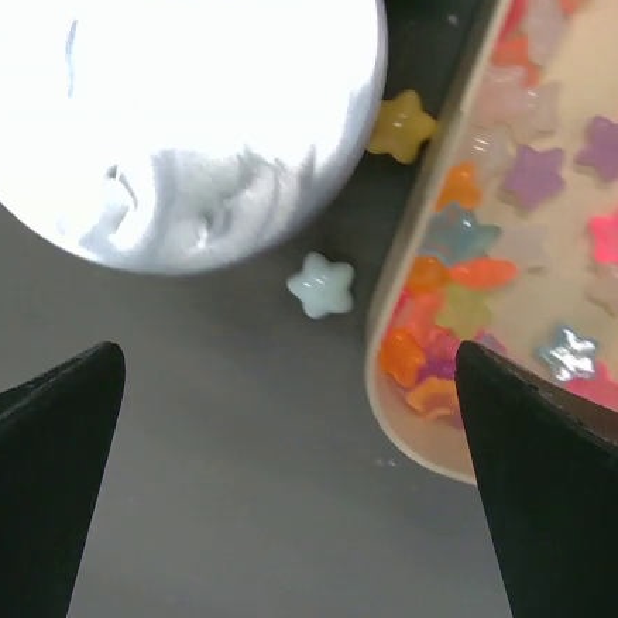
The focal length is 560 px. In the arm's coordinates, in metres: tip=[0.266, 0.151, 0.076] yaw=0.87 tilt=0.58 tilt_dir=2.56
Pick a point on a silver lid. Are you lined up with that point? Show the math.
Silver lid: at (162, 102)
Spot straight below the gripper: (301, 293)
Error right in the image ≈ -0.021 m
Error up in the image ≈ 0.065 m
Image right, in the arm's axes = (cos(yaw), sin(yaw)) = (cos(0.87), sin(0.87)) = (0.645, 0.764)
Image up, in the arm's axes = (-sin(yaw), cos(yaw)) = (-0.764, 0.645)
Move = error right × image right + error up × image up = -0.021 × (0.645, 0.764) + 0.065 × (-0.764, 0.645) = (-0.063, 0.026) m
New position = tip + move = (0.266, 0.151) + (-0.063, 0.026) = (0.203, 0.177) m
Length of the move = √((-0.063)² + 0.026²) = 0.068 m
Lined up (within 0.02 m)? 0.068 ≥ 0.02, so no
